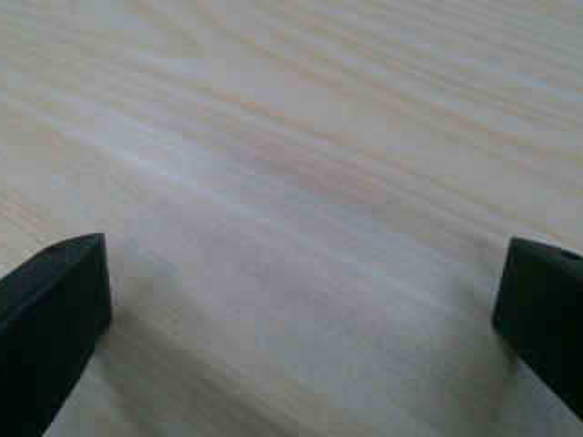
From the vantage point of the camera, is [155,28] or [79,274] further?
[155,28]

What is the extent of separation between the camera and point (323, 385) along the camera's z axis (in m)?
0.090

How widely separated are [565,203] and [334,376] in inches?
3.26

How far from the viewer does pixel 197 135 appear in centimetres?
12.0

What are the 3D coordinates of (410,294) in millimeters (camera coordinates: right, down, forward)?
(30, 19, 102)

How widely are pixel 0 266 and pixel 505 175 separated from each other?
142 mm

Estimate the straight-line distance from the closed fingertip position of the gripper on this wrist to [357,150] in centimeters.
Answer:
3.5

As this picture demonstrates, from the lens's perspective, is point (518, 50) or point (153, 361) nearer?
point (153, 361)

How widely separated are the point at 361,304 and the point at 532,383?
41 millimetres

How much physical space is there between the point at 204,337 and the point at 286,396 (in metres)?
0.023

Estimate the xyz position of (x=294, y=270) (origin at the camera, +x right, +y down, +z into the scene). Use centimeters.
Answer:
(0.1, 1.3, 10.2)

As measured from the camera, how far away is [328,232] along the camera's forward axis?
108mm

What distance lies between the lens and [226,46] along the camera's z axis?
139 mm

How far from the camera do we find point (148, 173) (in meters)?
0.113

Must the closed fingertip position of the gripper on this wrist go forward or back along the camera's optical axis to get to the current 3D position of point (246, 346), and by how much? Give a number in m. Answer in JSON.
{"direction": "back", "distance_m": 0.020}

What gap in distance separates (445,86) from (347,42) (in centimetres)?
3.7

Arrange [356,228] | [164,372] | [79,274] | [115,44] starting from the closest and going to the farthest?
[79,274], [164,372], [356,228], [115,44]

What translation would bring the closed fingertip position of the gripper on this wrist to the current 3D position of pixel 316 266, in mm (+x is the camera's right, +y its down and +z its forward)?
(6, 6, -10)

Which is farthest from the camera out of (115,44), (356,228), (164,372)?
(115,44)

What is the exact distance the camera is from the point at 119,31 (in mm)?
140

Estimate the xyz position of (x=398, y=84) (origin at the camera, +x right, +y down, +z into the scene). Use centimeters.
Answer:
(3.5, -4.5, 13.5)

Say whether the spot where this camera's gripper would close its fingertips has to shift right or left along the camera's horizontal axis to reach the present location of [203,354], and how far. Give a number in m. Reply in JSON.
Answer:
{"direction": "left", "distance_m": 0.021}

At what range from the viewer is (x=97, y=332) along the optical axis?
3.00 inches

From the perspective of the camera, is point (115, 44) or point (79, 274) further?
point (115, 44)

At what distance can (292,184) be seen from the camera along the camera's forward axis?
0.114 m

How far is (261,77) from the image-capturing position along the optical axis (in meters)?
0.133

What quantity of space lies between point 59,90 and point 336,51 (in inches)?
3.75
